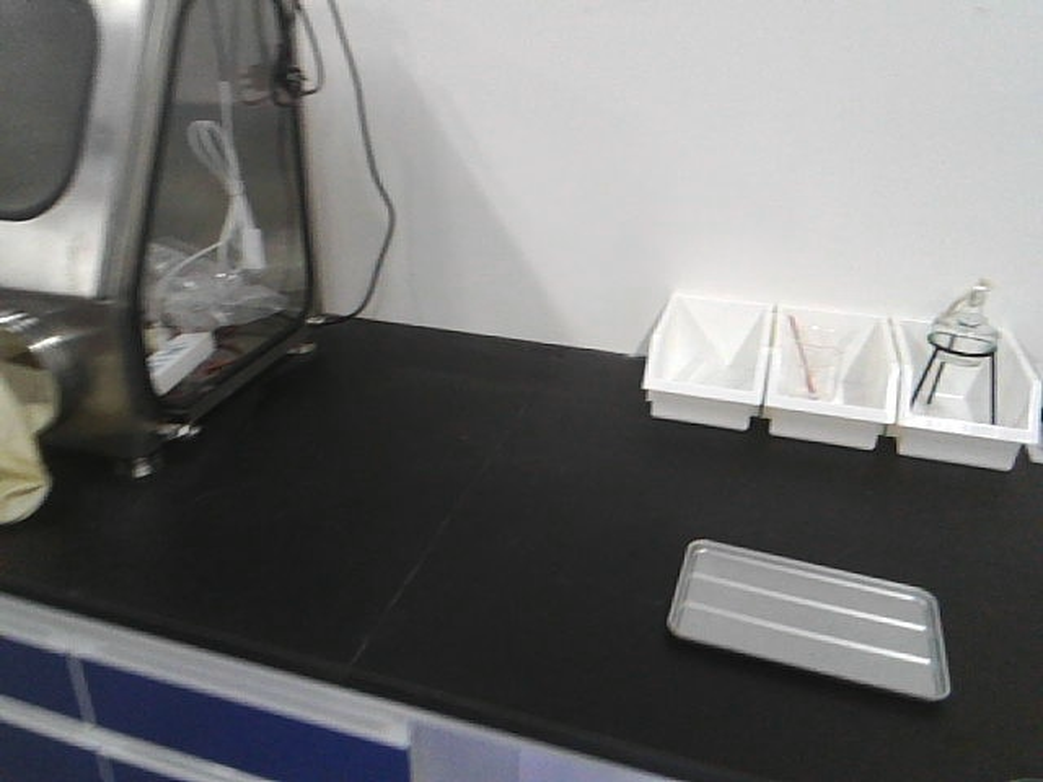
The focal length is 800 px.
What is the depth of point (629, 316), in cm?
129.9
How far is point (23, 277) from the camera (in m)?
0.888
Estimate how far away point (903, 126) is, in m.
1.077
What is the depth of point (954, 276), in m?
1.122
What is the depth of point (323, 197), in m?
1.394
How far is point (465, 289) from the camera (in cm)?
138.4
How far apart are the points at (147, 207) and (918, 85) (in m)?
0.973
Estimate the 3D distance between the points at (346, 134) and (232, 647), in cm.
86.8
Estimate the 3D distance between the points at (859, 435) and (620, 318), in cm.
42.0
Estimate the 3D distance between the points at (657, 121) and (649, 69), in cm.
7.3
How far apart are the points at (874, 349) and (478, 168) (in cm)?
67.1
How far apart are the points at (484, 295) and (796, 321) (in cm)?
50.9
